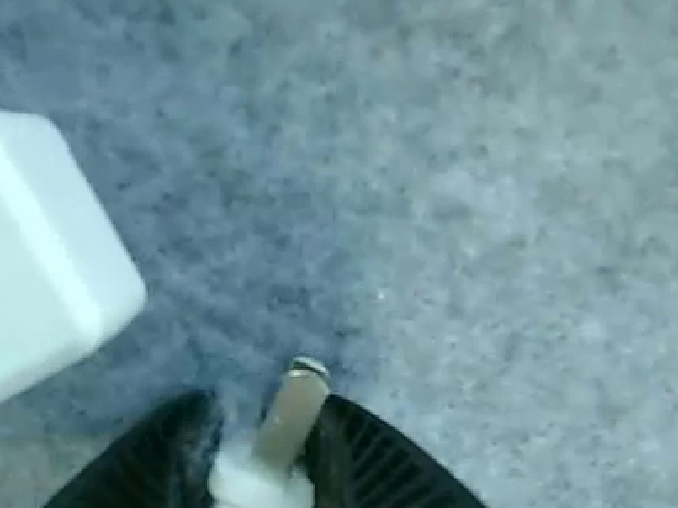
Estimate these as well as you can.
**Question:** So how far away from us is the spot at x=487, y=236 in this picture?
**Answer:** 0.12 m

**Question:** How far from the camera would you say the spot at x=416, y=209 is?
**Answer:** 0.11 m

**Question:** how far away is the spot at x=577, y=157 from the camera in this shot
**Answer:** 0.12 m

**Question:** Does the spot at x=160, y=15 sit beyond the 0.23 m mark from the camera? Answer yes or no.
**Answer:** No

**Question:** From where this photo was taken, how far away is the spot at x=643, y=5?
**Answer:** 0.11 m

